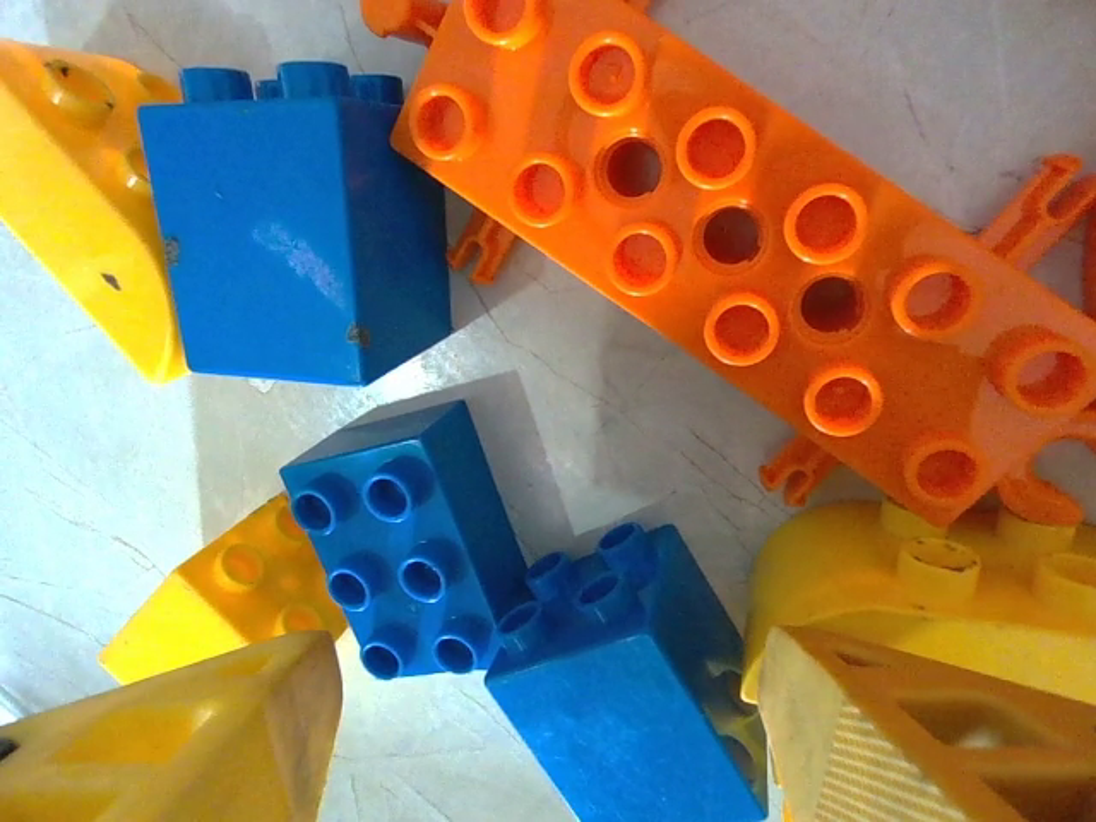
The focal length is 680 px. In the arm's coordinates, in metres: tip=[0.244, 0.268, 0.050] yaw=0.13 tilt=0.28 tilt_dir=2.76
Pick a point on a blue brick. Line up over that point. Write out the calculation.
Blue brick: pixel (617, 709)
Going straight down, the gripper lands at: (574, 602)
Error right in the picture ≈ 0.008 m
Error up in the picture ≈ -0.013 m
Picture right, in the arm's axes = (cos(yaw), sin(yaw)) = (cos(0.13), sin(0.13)) = (0.992, 0.130)
Picture up, in the arm's axes = (-sin(yaw), cos(yaw)) = (-0.130, 0.992)
Move = error right * picture right + error up * picture up = 0.008 * (0.992, 0.130) + (-0.013) * (-0.130, 0.992) = (0.010, -0.012) m
Target = tip + move = (0.244, 0.268) + (0.010, -0.012) = (0.254, 0.256) m
Distance to move = sqrt(0.010^2 + (-0.012)^2) = 0.016 m
Lined up before moving (within 0.02 m)? 0.016 < 0.02, so yes
